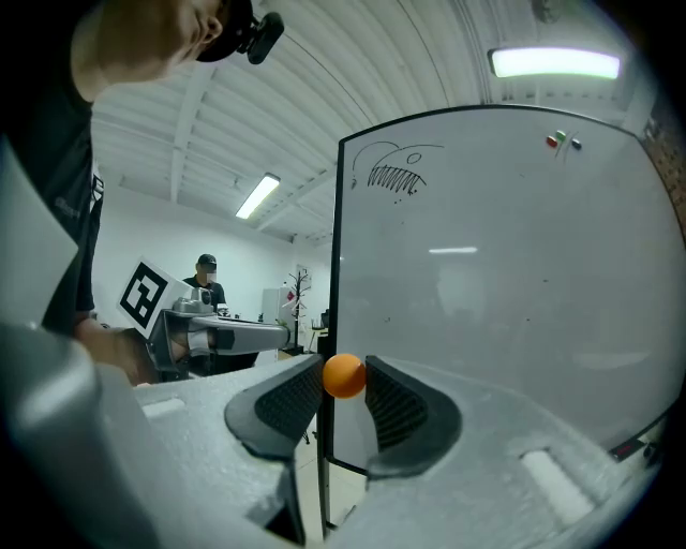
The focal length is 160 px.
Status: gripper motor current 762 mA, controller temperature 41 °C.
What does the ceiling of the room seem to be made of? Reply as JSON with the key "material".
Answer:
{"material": "corrugated metal"}
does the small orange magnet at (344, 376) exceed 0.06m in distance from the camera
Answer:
Yep.
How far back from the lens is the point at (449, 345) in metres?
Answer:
0.22
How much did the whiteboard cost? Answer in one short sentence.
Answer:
I can't tell its price from the photo.
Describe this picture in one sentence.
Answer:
A gripper holds a small orange ball between its dark fingertips in a white room, with a large whiteboard on the right and people in dark shirts on the left.
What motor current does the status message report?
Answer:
762 mA
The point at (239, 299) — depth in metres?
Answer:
2.75
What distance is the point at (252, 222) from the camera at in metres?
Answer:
3.03
